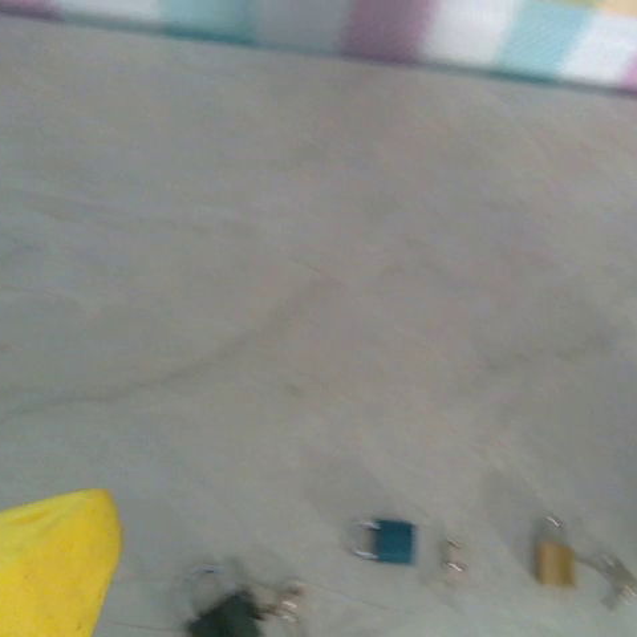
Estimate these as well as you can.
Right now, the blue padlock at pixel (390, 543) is 24.1 cm from the gripper tips.
